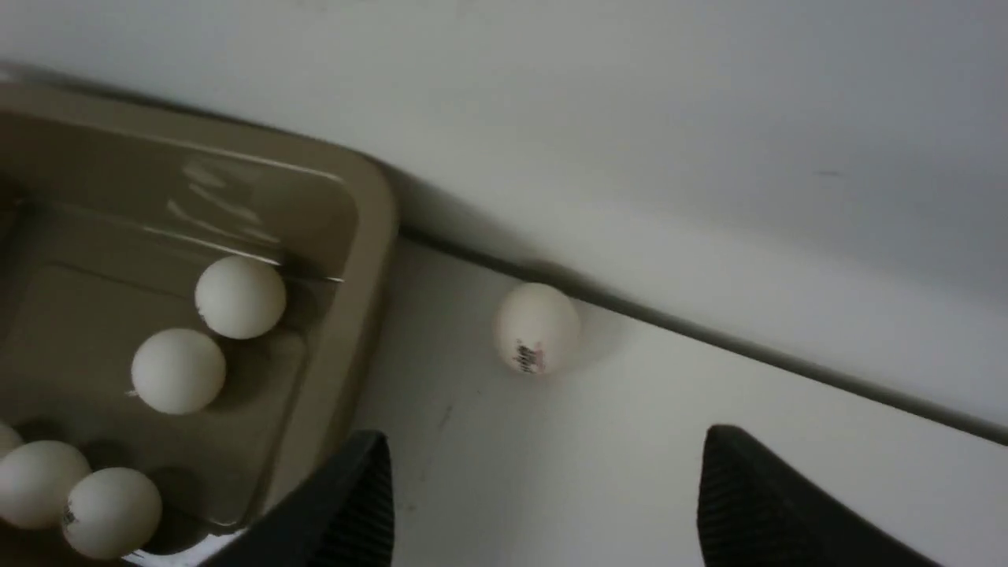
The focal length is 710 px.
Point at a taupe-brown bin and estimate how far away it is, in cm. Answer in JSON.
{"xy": [152, 190], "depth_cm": 34.8}
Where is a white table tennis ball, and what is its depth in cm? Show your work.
Pixel: (179, 367)
Edge pixels: (178, 328), (178, 413)
Apparent size = 413 - 328 = 85 px
Physical size ~ 4.0 cm
Depth = focal length * physical size / apparent size = 710 * 4.0 / 85 = 33.4 cm
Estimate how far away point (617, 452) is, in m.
0.314
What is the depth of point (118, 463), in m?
0.351
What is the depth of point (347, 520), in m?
0.092
